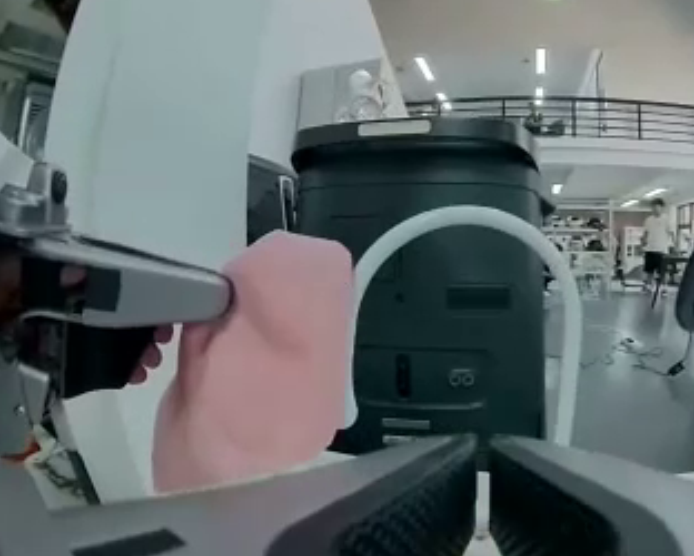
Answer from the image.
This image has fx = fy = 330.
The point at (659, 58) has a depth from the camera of 3.14 m.
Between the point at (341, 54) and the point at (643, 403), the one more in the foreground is the point at (643, 403).
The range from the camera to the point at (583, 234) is 4.25 m.
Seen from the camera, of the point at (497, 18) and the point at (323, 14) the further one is the point at (497, 18).
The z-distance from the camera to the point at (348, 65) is 1.90 m.
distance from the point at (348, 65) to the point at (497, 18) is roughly 4.31 m
